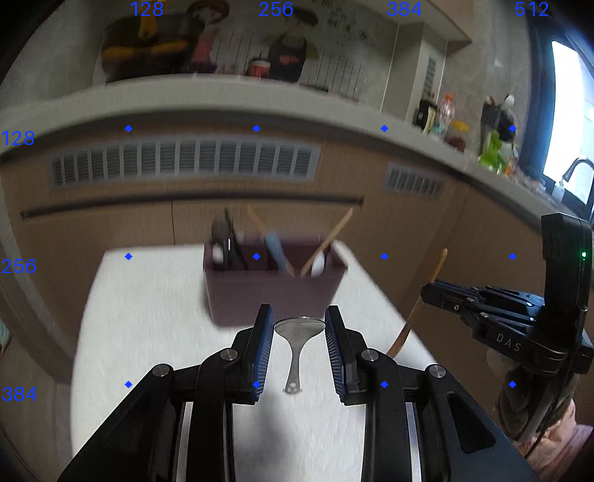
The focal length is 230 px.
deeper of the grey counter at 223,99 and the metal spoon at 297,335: the grey counter
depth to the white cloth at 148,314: 283 millimetres
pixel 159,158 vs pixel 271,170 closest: pixel 159,158
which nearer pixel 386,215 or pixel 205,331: pixel 205,331
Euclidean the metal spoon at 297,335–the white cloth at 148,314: 277 millimetres
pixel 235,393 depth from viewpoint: 66 millimetres
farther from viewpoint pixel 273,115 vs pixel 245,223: pixel 245,223
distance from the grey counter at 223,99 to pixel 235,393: 386 millimetres
